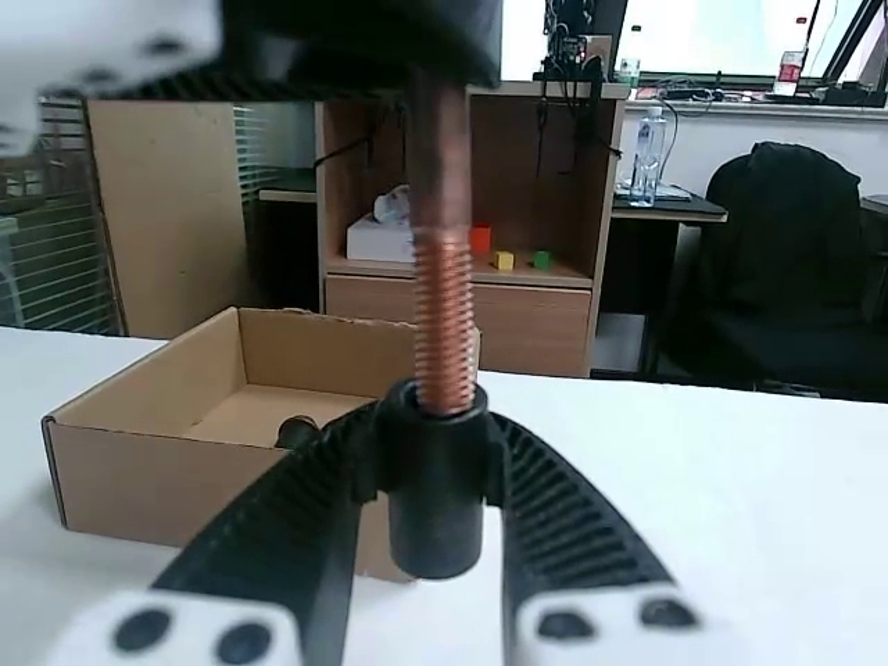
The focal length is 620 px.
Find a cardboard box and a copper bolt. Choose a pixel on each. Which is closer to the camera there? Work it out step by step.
Cardboard box: at (158, 444), depth: about 23.6 cm
Copper bolt: at (439, 146), depth: about 11.1 cm
Compare the depths: 11.1 < 23.6
Closer to the camera: copper bolt
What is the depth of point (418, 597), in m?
0.226
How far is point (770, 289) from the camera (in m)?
1.746
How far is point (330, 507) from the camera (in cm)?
10.1
